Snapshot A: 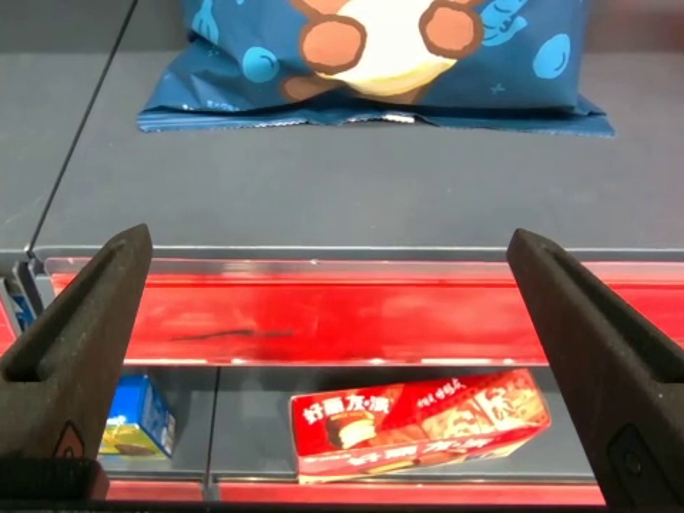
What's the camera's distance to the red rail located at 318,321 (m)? The camera is 0.179 m from the red rail located at 318,321.
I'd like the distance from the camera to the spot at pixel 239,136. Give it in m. It's about 0.206 m away.
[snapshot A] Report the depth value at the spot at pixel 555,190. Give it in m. That's 0.201 m.
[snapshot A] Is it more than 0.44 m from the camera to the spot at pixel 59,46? No.
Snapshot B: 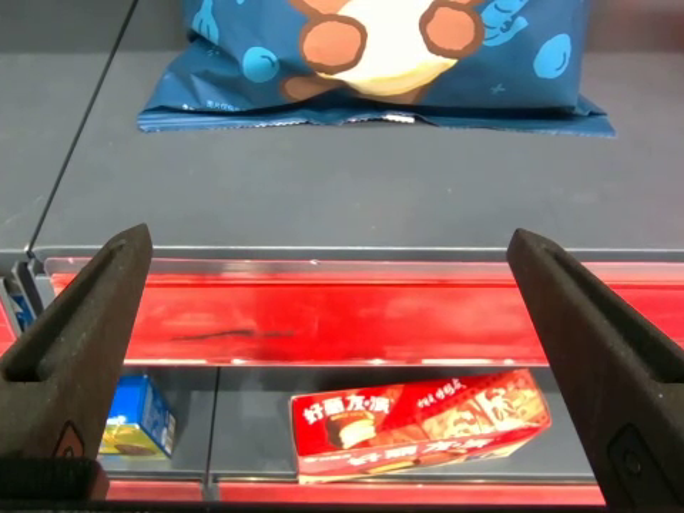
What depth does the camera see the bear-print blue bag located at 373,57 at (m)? It's about 0.180 m away.
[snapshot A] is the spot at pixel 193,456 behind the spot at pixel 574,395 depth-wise Yes.
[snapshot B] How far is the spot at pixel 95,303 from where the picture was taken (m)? It's roughly 0.087 m from the lens.
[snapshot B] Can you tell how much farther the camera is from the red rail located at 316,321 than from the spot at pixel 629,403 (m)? Something like 0.096 m.
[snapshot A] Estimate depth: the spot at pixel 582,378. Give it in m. The camera is 0.097 m from the spot at pixel 582,378.
